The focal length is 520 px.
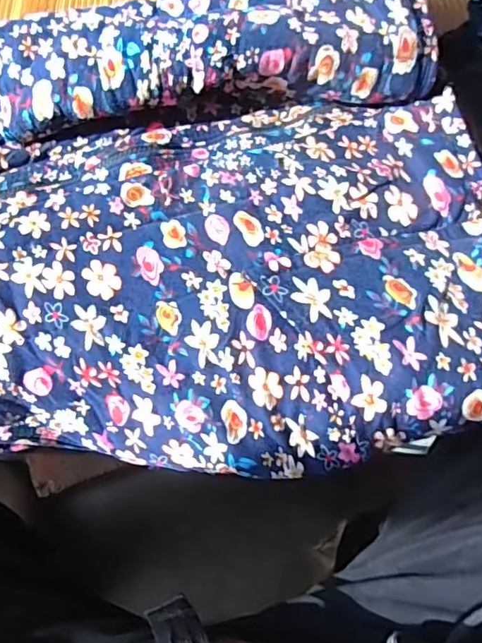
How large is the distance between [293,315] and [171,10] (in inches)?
9.55

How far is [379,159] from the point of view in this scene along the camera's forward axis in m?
0.367

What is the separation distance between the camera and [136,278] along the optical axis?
1.043ft

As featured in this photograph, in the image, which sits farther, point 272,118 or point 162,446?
point 272,118

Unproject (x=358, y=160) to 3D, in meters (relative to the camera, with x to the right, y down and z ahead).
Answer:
(0.076, -0.109, 0.365)

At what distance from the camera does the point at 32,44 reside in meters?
0.349

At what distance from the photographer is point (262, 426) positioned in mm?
328

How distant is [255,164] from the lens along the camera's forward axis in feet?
1.179

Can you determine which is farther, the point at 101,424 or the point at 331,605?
the point at 331,605

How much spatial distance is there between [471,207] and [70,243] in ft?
0.856

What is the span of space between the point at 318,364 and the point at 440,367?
0.068m

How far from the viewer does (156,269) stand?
32.1cm

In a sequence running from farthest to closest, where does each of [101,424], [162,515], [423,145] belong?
1. [162,515]
2. [423,145]
3. [101,424]

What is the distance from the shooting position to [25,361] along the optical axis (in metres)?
0.311

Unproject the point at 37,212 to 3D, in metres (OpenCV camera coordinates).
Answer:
(-0.138, -0.073, 0.332)

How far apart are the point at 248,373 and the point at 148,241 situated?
0.105 metres

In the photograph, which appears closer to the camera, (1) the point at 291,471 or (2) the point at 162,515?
(1) the point at 291,471

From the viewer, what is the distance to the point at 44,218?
0.329 m

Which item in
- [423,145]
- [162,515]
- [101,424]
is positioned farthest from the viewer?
[162,515]

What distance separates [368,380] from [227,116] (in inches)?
8.44

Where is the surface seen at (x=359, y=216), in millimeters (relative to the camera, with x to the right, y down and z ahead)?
(72, -68, 347)

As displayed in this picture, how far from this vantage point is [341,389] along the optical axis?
1.054 ft

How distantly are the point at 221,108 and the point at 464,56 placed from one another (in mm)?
189
